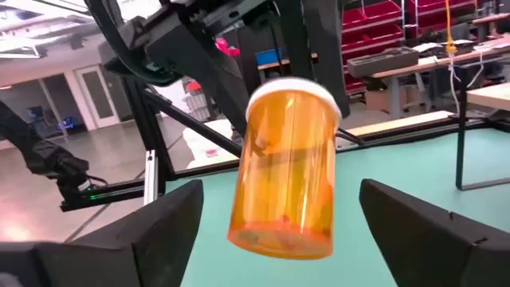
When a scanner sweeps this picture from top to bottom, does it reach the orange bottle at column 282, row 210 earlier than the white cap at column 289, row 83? no
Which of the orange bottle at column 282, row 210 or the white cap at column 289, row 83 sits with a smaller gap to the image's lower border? the orange bottle
